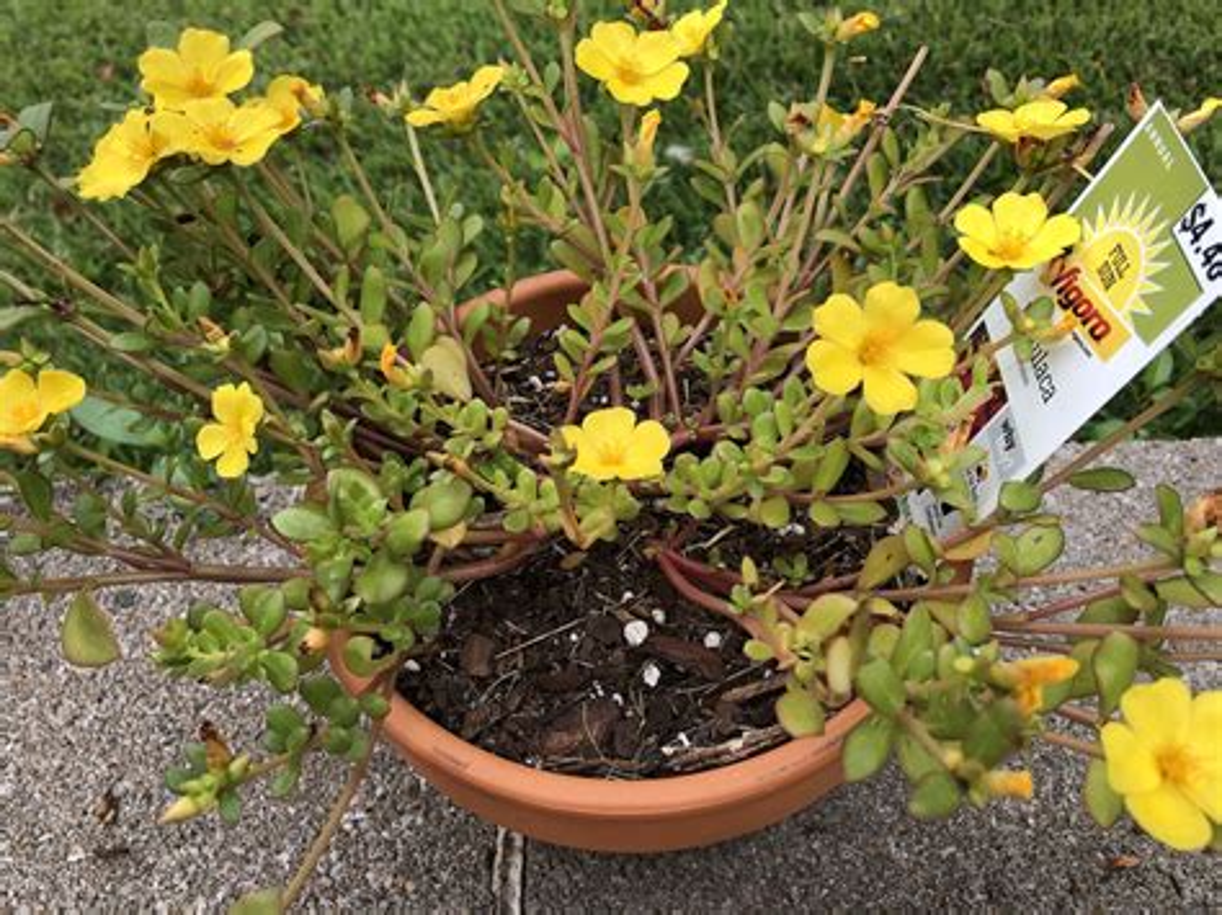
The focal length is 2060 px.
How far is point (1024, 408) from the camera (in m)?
0.569
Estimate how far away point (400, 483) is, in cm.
58.3
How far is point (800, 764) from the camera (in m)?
0.575
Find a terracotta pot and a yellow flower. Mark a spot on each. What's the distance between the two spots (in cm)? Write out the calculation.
Terracotta pot: pixel (609, 797), depth ≈ 57.3 cm
Yellow flower: pixel (877, 346), depth ≈ 54.8 cm
Difference across the image ≈ 14.3 cm
Depth difference = 57.3 - 54.8 = 2.5 cm
Distance = √(difference across the image² + depth difference²) = √(14.3² + 2.5²) = 14.5 cm
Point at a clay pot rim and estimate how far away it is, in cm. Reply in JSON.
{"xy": [586, 787], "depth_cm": 57.6}
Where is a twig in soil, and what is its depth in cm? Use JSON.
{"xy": [730, 748], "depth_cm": 59.8}
